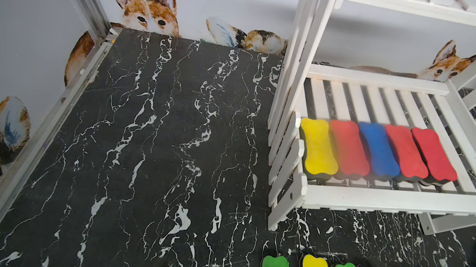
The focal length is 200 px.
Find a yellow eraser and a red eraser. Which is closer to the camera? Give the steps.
Yellow eraser: at (314, 266), depth ~ 29.7 cm
Red eraser: at (414, 169), depth ~ 23.4 cm
Comparison: 23.4 < 29.7
Closer to the camera: red eraser
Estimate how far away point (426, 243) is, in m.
0.358
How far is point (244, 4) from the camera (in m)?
0.473
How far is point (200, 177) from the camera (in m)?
0.351
